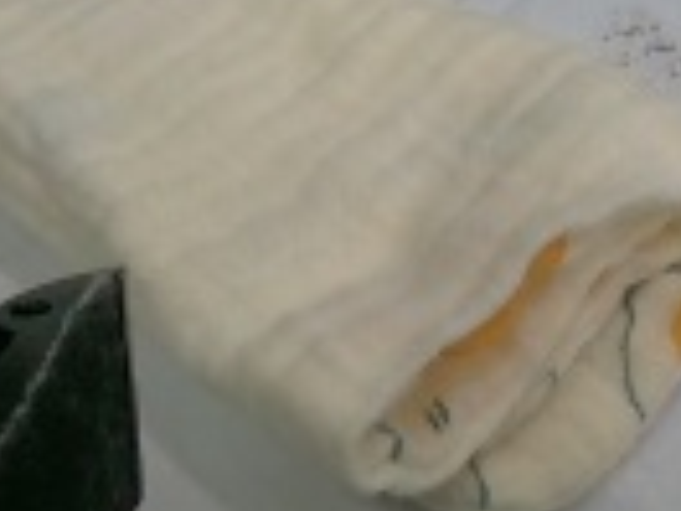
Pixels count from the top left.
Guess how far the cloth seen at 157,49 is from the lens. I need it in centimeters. 17.0 centimeters.
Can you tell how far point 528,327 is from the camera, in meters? 0.131 meters.
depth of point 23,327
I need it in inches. 3.4 inches.
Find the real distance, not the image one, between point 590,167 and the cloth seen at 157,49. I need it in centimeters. 6.9 centimeters.
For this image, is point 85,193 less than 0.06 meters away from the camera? No.
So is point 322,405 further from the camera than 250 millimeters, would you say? No.
